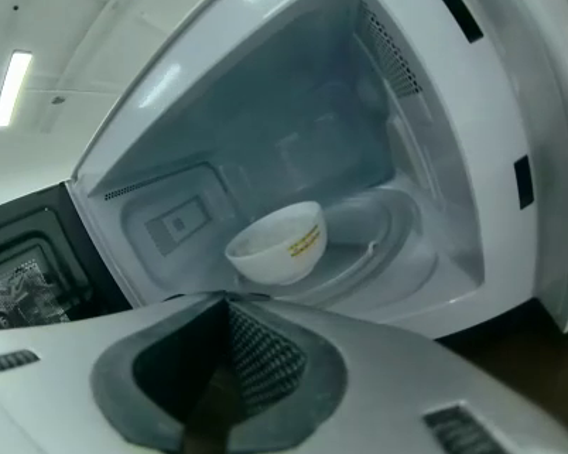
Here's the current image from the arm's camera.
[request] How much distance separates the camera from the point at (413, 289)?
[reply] 138 millimeters
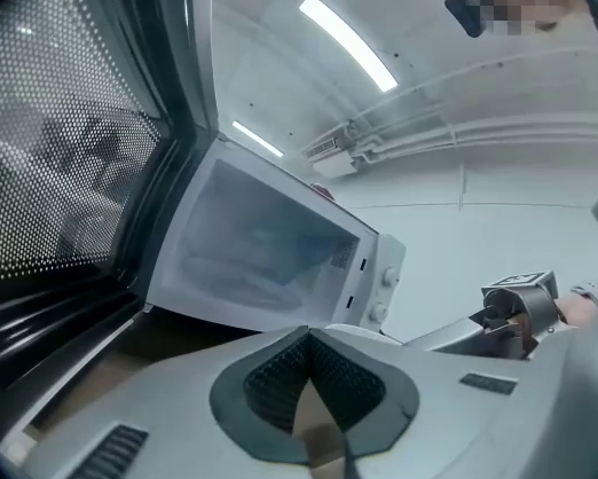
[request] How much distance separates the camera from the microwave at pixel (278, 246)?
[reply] 519 millimeters
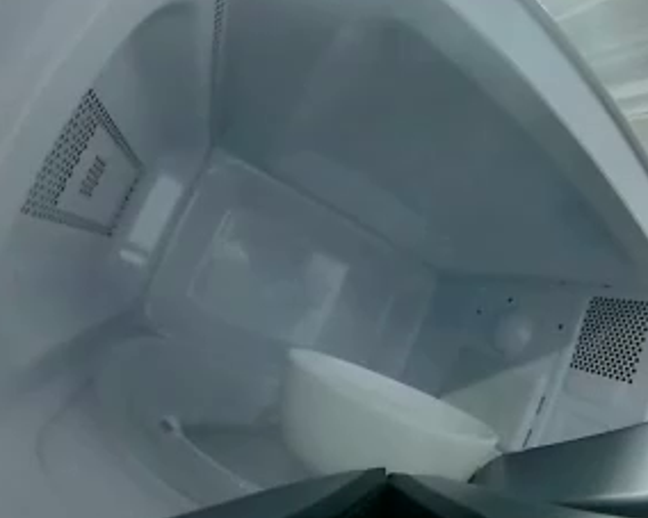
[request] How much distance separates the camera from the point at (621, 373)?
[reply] 157 millimeters
